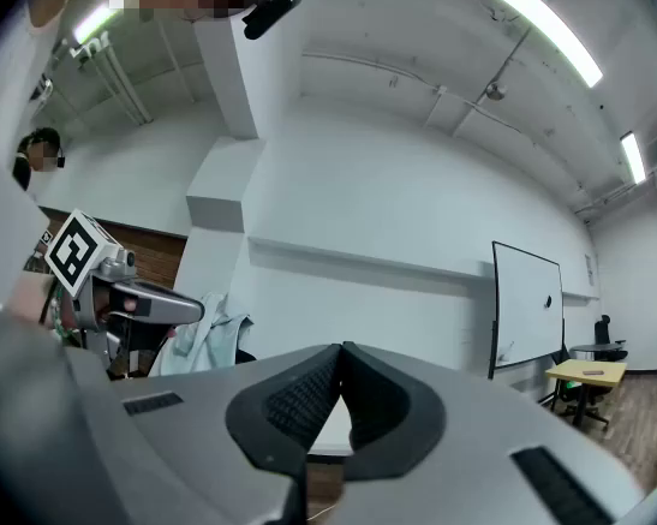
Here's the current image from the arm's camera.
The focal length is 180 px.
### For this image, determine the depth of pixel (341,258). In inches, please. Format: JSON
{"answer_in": 50.5}

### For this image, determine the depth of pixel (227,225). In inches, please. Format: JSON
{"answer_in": 41.7}

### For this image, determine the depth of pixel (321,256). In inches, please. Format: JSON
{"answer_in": 50.3}

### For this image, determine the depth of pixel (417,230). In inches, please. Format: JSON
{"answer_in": 47.5}

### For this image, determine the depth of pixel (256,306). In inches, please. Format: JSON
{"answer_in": 45.7}

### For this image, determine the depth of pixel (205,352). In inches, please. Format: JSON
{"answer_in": 22.1}

